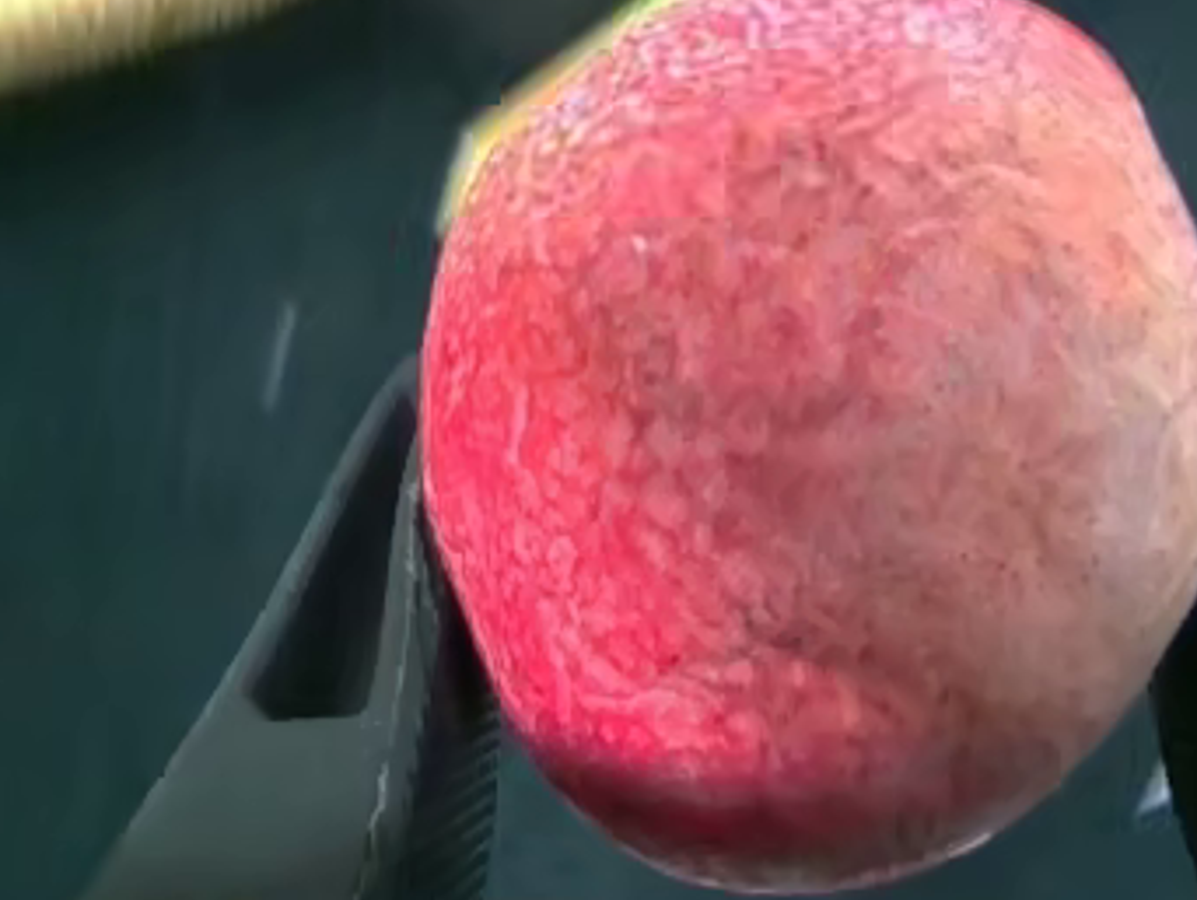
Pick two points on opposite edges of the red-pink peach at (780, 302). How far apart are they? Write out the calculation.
Actual span ~ 5.9 cm
Edge pixels: (663, 7), (993, 833)
Apparent span = sqrt((993 - 663)**2 + (833 - 7)**2) = 889 px
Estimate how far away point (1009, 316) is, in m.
0.065
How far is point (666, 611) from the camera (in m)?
0.067
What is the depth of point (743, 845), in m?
0.071
